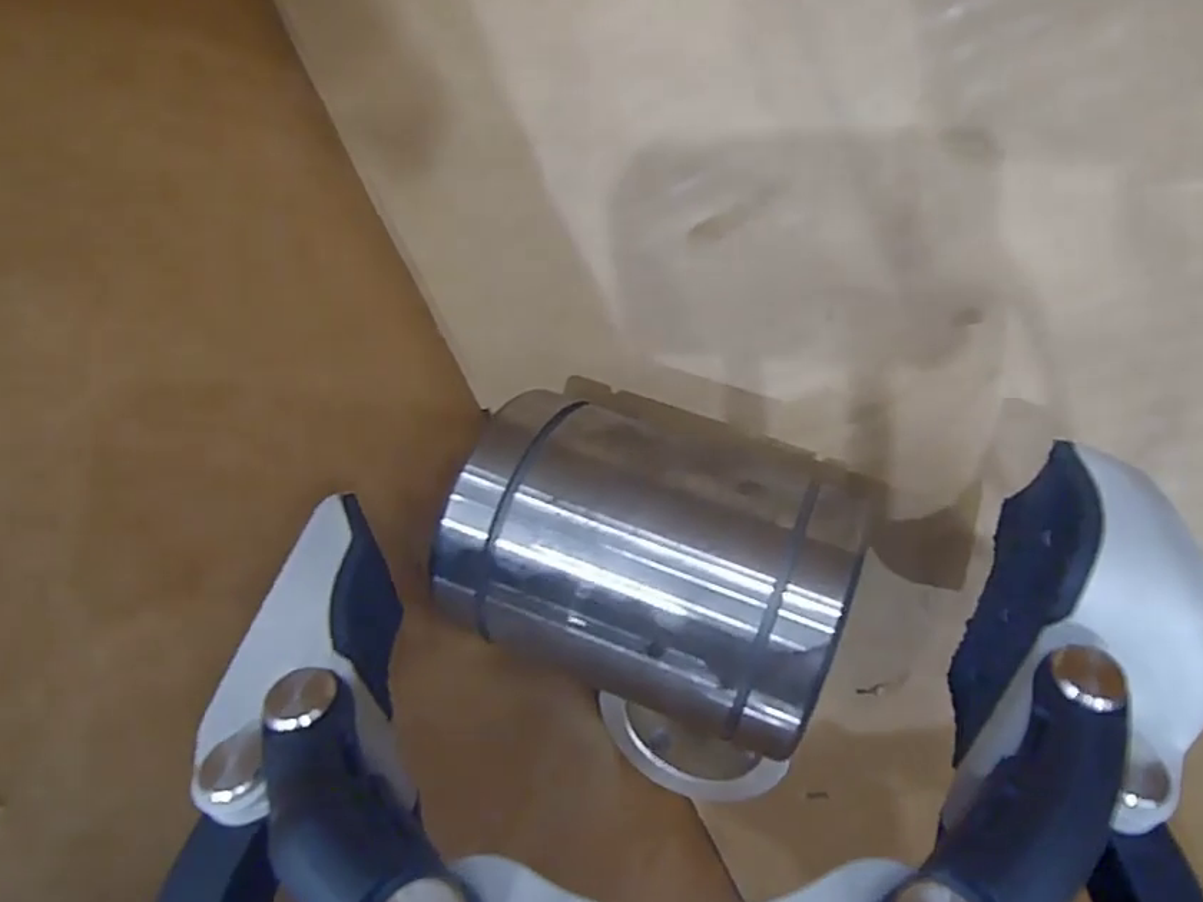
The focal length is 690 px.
The longest side of the metal cylinder is approximately 67 mm.
The physical width of the metal cylinder comes out to 48 mm.
